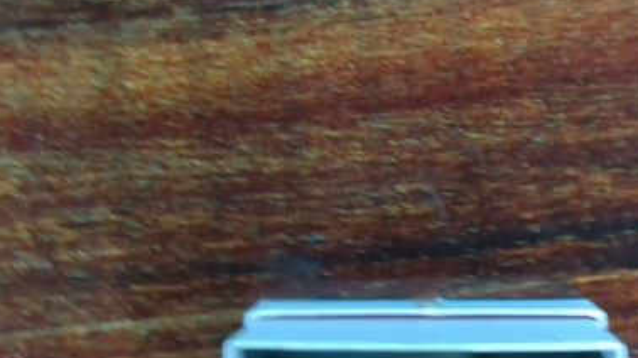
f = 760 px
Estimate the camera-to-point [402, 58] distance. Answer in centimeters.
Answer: I'd say 35.2 cm.
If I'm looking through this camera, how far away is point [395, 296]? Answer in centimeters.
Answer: Around 35.5 cm.
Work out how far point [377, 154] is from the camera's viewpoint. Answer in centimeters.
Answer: It's 35.5 cm away.
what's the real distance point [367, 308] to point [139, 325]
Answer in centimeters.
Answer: Somewhere around 11.1 cm.
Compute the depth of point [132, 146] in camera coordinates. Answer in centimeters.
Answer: Depth: 36.7 cm.
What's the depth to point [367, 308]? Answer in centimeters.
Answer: It's about 33.6 cm away.
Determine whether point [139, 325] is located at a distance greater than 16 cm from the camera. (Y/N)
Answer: Y
